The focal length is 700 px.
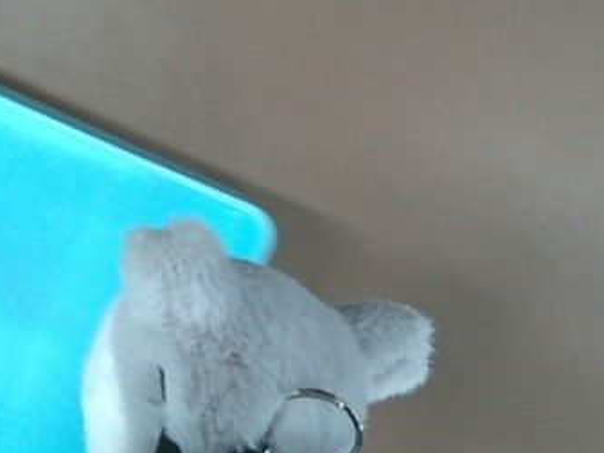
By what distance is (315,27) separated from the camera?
387mm

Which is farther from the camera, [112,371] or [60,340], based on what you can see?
[60,340]

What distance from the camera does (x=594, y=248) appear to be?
1.381 feet

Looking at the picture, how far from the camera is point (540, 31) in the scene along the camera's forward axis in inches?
15.65

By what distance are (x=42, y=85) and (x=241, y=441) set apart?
0.298 metres

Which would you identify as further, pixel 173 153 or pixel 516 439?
pixel 516 439

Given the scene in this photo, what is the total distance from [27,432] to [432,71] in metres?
0.320

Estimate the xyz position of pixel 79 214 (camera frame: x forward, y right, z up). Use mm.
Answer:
(393, -128, 7)

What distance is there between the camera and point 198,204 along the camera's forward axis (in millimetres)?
397

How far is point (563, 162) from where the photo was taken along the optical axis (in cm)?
41.1

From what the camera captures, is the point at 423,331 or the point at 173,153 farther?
the point at 173,153

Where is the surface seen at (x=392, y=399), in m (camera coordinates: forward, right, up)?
(0.427, 0.054, -0.105)

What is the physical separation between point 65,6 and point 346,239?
0.205 m

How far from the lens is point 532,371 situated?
0.431 metres

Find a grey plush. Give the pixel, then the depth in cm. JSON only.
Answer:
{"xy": [222, 360], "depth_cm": 14.5}

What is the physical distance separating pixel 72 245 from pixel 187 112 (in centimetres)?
10.2

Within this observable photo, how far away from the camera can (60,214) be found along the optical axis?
39.2 centimetres

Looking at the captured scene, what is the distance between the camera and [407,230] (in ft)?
1.347
